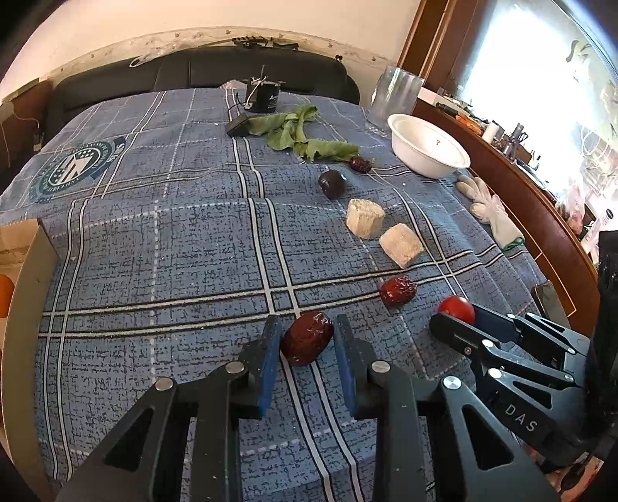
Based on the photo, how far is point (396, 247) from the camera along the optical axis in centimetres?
17.4

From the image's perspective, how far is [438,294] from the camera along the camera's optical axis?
0.172m

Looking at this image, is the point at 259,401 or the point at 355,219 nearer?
the point at 259,401

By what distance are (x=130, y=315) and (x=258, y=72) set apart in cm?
121.5

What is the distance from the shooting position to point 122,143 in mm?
213

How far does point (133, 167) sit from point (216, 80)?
1.010 metres

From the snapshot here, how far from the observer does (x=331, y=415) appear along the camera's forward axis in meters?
0.102

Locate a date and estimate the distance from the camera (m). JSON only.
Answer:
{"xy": [307, 338], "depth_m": 0.113}

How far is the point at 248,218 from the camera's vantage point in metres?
0.166

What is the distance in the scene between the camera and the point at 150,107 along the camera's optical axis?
300mm

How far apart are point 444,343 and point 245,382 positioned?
0.142m

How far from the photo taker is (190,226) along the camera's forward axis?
0.148 meters

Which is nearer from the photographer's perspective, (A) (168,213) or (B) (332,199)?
(A) (168,213)

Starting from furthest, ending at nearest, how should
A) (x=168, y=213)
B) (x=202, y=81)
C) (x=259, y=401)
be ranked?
(x=202, y=81) → (x=168, y=213) → (x=259, y=401)

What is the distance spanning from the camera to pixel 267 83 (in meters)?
0.309

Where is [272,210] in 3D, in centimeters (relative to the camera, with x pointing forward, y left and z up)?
(17.5, 2.6, 3.7)

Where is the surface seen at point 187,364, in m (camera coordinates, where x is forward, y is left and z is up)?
(0.101, 0.061, -0.053)

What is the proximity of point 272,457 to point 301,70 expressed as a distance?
134.0cm
